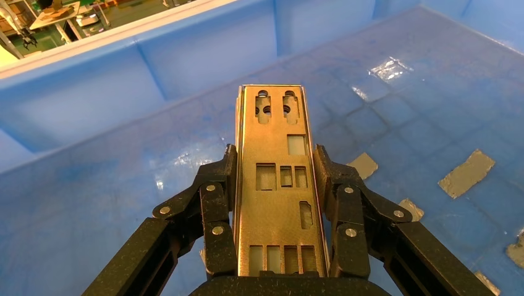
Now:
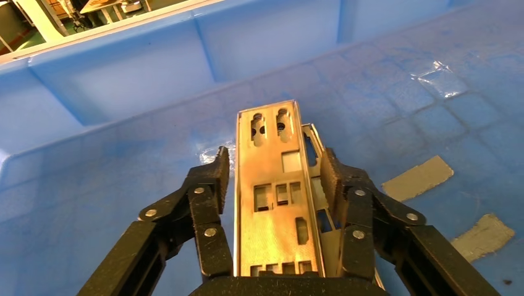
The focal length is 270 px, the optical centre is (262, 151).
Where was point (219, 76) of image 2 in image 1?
[168, 95]
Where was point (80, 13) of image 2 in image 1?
[30, 29]
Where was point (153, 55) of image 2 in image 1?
[99, 80]
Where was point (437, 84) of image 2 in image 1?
[365, 89]
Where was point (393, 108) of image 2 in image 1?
[328, 113]
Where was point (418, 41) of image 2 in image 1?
[348, 50]
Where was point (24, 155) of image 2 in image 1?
out of view
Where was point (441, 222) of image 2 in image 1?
hidden
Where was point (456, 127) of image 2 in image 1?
[380, 126]
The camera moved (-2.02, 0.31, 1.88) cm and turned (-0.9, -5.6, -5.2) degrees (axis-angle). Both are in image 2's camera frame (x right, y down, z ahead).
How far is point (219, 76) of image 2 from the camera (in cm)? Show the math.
Match in image 1: (168, 95)
Lens distortion: small
Without the rotation = (168, 95) rotated by (0.9, 5.6, 5.2) degrees = (202, 85)
Shift in x = 202 - 219 = -17 px
Pixels from centre = 202 - 262 = -60 px
Depth = (focal length × move right - pixels from centre × move ahead) / shift = (270 × (-2.02) - (-60) × 1.88) / (-17) = (-545.4 - (-112.8)) / (-17) = -432.6 / (-17) = 25.4 cm
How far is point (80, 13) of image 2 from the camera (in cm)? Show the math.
Match in image 1: (30, 29)
Lens distortion: small
Without the rotation = (30, 29) rotated by (0.9, 5.6, 5.2) degrees = (82, 15)
Shift in x = 82 - 80 = 2 px, too small to triangulate
Estimated depth ≈ 290.4 cm
